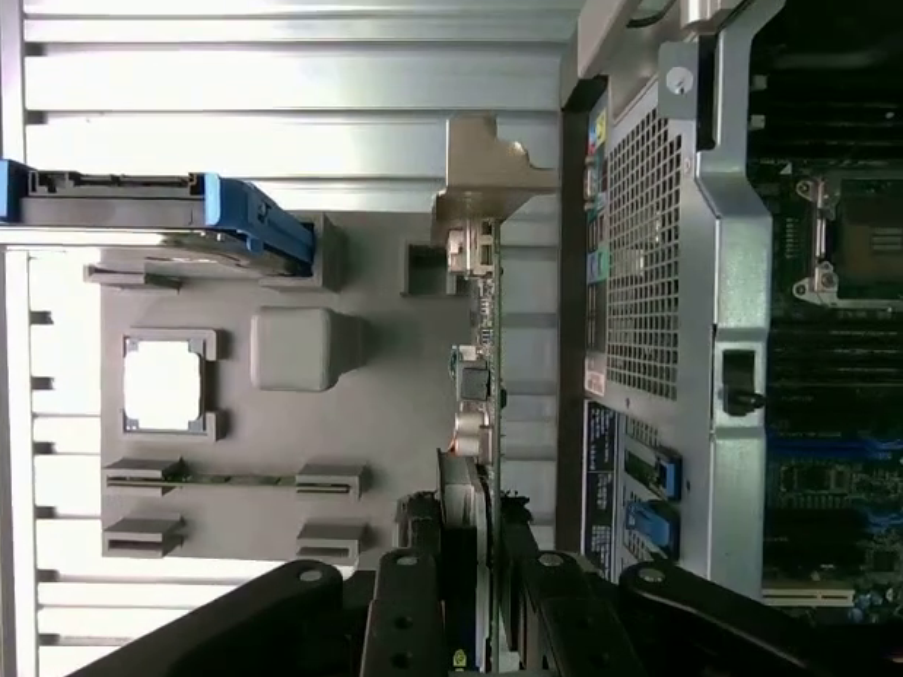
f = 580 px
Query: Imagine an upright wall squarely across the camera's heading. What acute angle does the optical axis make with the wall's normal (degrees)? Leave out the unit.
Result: 87
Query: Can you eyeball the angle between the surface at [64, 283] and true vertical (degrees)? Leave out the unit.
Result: 90
